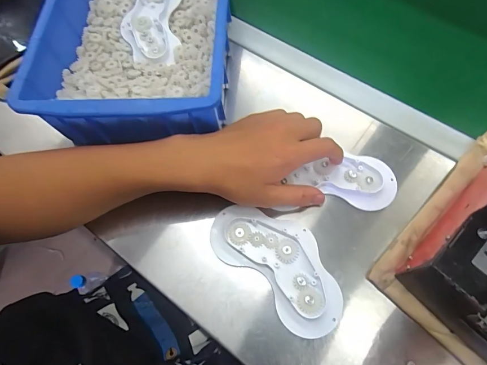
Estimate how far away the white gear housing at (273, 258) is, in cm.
31.5
